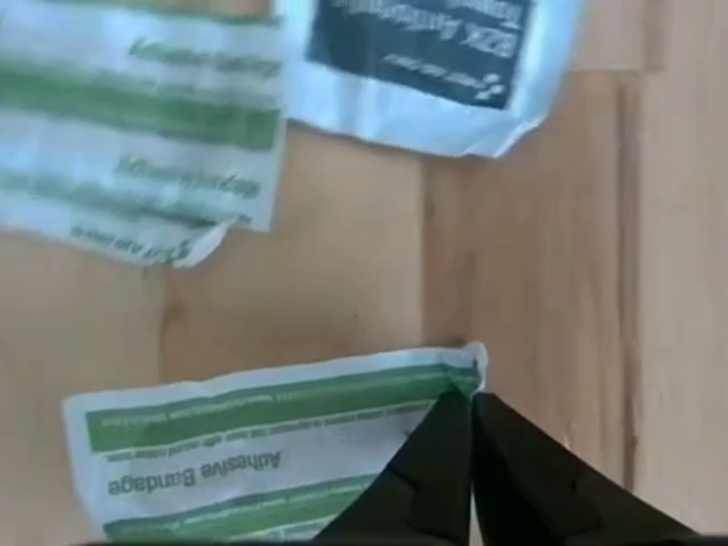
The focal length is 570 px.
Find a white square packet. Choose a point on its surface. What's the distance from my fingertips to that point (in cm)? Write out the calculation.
Where the fingertips would meet: at (476, 413), depth ≈ 10.9 cm
White square packet: at (420, 64), depth ≈ 9.0 cm
Ahead = object depth - fingertip depth = 9.0 - 10.9 = -1.9 cm
Right of the fingertips ≈ -1.1 cm
Down from the fingertips ≈ -5.8 cm
Total distance = √(ahead² + right² + down²) = √((-1.9)² + (-1.1)² + (-5.8)²) = 6.2 cm
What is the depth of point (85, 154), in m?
0.09
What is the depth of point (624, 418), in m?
0.10
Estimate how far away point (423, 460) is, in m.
0.08
